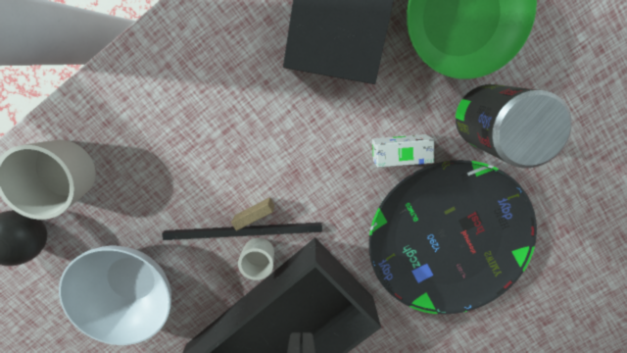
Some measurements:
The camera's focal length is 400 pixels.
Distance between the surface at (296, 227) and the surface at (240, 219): 2.8 inches
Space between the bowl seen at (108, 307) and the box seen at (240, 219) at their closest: 4.0 inches
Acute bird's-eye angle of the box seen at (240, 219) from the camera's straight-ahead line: 64 deg
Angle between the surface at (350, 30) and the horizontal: 0 deg
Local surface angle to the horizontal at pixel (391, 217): 13 deg
